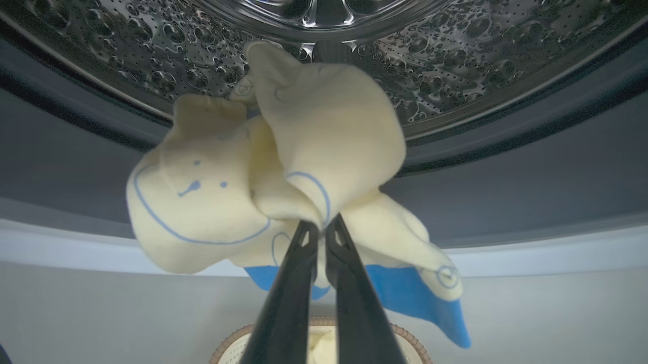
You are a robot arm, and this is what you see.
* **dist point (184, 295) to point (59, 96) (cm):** 45.0
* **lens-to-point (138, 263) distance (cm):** 22.3
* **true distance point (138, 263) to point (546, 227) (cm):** 31.9
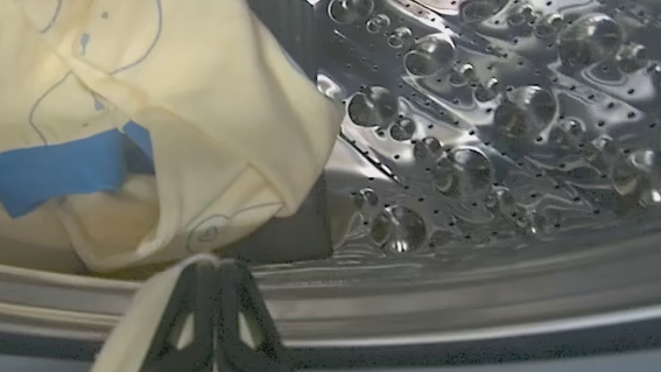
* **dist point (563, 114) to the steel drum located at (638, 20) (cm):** 5.1
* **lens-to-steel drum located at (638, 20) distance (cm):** 27.5
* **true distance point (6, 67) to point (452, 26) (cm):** 22.7
